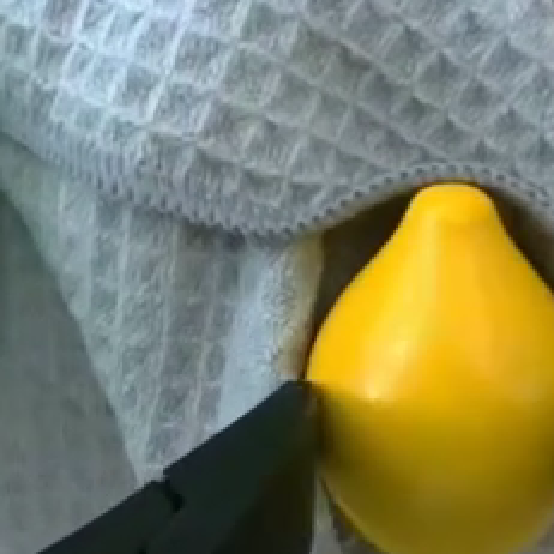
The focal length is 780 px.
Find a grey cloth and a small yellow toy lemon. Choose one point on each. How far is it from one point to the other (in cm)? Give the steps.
Grey cloth: pixel (255, 37), depth ≈ 10.3 cm
Small yellow toy lemon: pixel (447, 372), depth ≈ 9.6 cm
Difference in the image plane ≈ 5.0 cm
Depth difference = 10.3 - 9.6 = 0.7 cm
Distance = sqrt(difference in the image plane^2 + depth difference^2) = sqrt(5.0^2 + 0.7^2) = 5.0 cm
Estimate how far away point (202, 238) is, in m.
0.112
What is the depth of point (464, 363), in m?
0.096
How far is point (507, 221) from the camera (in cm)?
11.3
